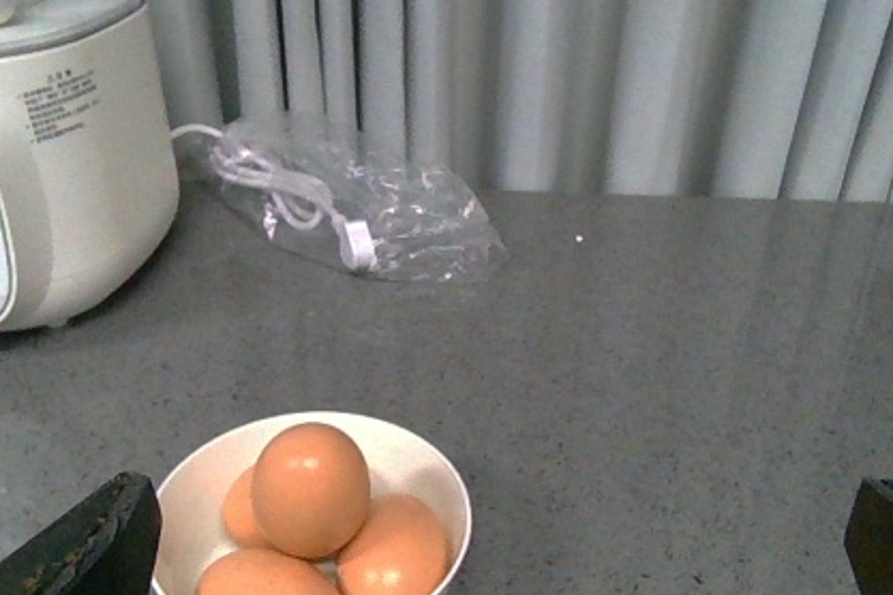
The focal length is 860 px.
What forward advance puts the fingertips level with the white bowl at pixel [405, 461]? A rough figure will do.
201 mm.
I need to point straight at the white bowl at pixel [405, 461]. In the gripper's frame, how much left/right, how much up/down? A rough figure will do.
14 mm left and 163 mm down.
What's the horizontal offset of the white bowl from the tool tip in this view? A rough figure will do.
14 mm left.
